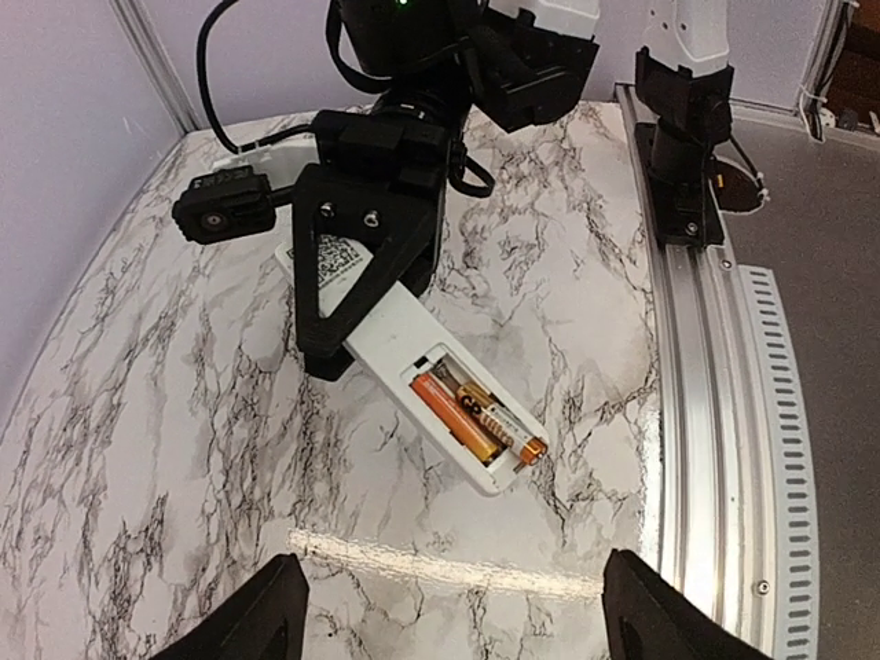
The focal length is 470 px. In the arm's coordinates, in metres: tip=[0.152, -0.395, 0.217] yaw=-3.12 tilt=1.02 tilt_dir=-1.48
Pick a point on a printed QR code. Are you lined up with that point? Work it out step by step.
Printed QR code: at (337, 255)
Spot straight below the gripper: (495, 604)
Error right in the picture: about -0.056 m
Error up in the picture: about 0.138 m
Picture right, in the arm's axes = (cos(yaw), sin(yaw)) = (cos(-3.12), sin(-3.12)) = (-1.000, -0.022)
Picture up, in the arm's axes = (-sin(yaw), cos(yaw)) = (0.022, -1.000)
Move = error right * picture right + error up * picture up = -0.056 * (-1.000, -0.022) + 0.138 * (0.022, -1.000) = (0.059, -0.137) m
Target = tip + move = (0.152, -0.395) + (0.059, -0.137) = (0.211, -0.532) m
Distance to move = sqrt(0.059^2 + (-0.137)^2) = 0.149 m
Lined up (within 0.02 m)? 0.149 >= 0.02, so no
